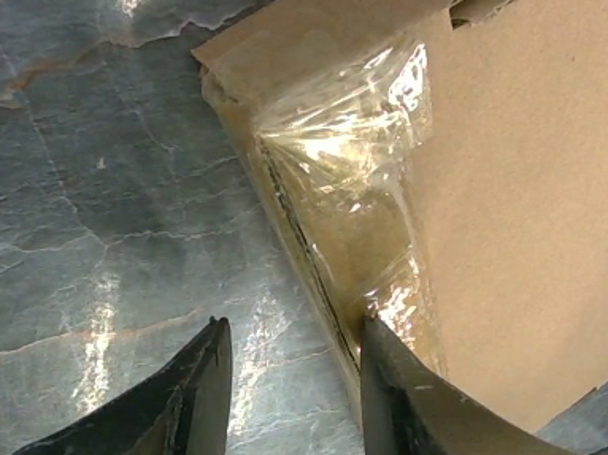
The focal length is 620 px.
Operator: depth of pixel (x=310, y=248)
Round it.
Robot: 12 centimeters
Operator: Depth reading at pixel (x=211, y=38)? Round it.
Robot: 12 centimeters
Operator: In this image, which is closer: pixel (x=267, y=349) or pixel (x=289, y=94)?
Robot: Pixel (x=289, y=94)
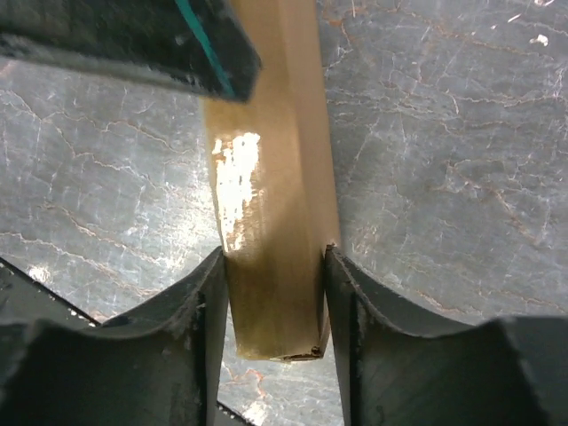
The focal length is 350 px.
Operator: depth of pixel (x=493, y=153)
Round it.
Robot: 24 centimeters
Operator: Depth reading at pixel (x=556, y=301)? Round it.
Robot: 24 centimeters
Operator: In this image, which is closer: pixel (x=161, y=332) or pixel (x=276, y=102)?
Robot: Pixel (x=161, y=332)
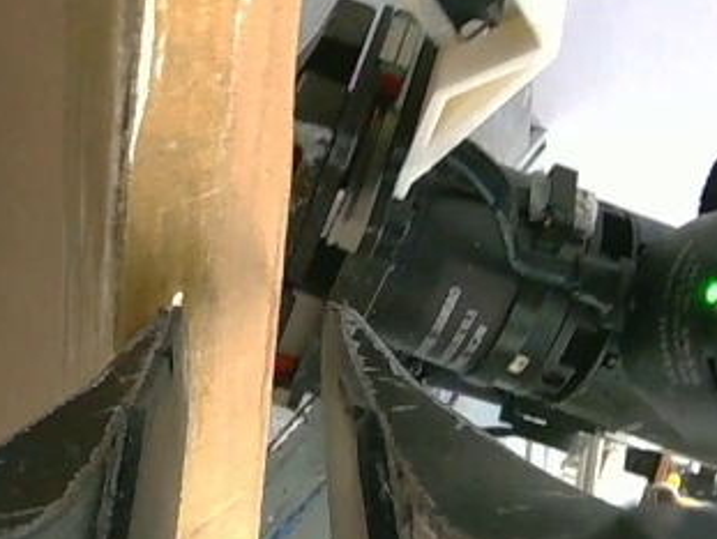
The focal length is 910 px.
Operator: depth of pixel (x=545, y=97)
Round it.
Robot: 84 centimeters
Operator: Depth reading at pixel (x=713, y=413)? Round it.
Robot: 18 centimeters
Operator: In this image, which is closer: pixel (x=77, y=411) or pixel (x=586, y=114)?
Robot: Pixel (x=77, y=411)
